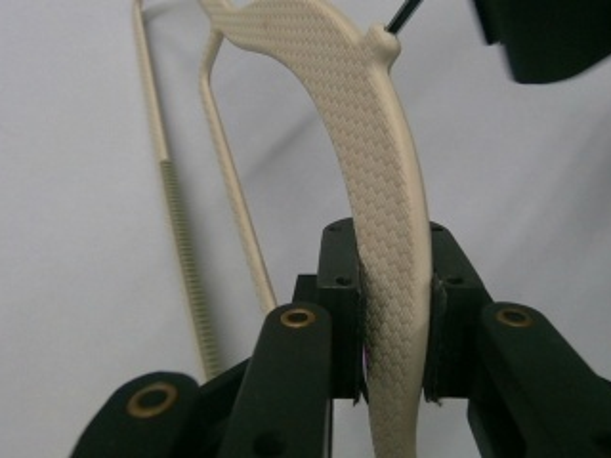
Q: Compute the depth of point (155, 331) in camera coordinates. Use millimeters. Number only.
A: 173
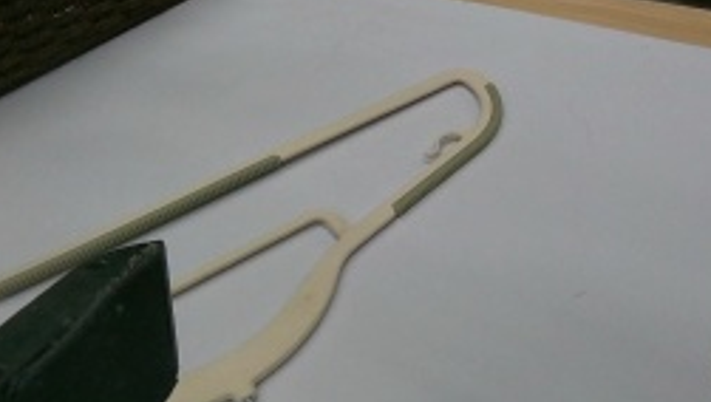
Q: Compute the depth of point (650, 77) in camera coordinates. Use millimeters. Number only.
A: 350
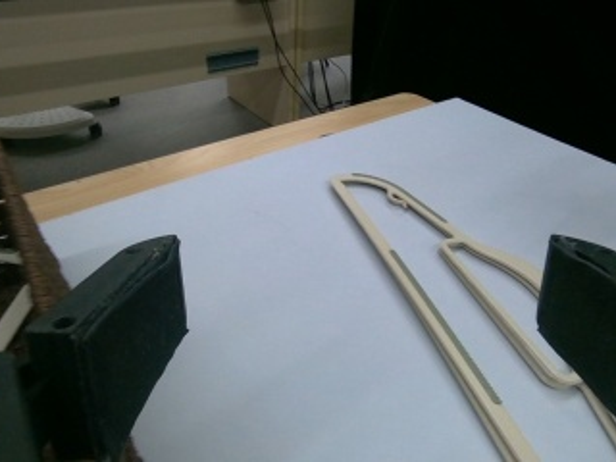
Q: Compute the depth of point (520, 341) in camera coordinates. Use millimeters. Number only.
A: 298
